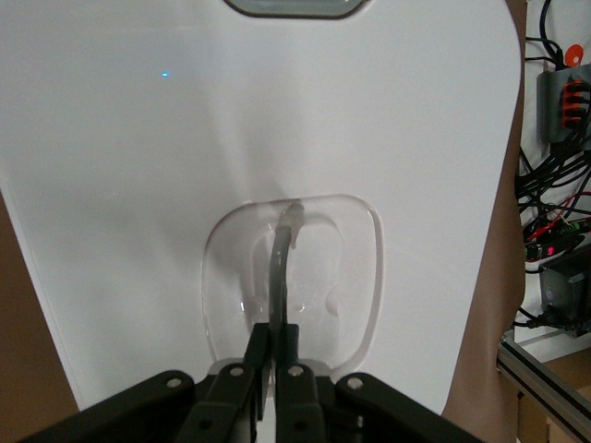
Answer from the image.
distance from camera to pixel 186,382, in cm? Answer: 11.1 centimetres
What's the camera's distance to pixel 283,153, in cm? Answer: 18.0 centimetres
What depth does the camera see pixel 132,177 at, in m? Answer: 0.166 metres
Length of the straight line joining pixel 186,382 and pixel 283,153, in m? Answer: 0.113 metres
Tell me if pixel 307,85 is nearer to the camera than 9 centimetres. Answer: No
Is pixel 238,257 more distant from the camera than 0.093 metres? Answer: Yes
